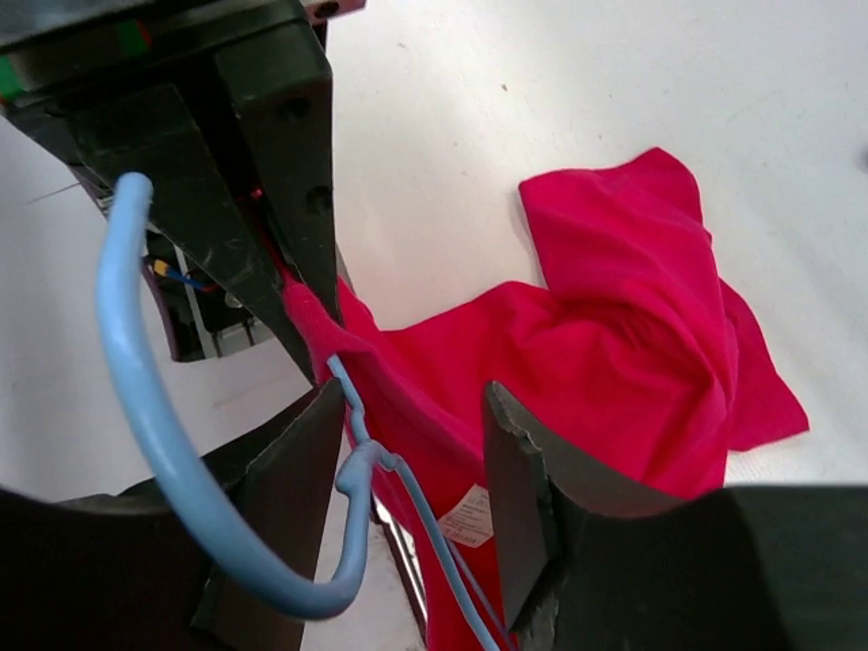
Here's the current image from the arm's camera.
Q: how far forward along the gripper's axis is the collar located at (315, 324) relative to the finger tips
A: ~20 millimeters
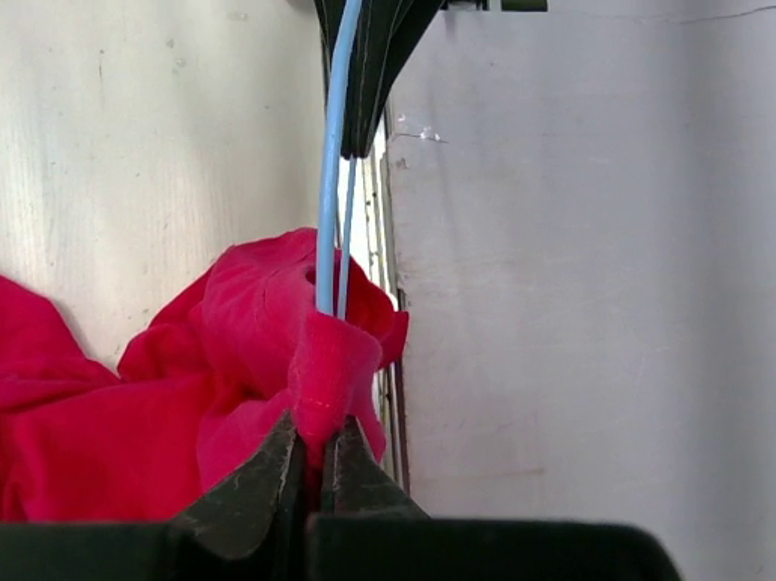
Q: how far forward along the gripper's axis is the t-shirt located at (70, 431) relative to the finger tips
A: ~102 millimeters
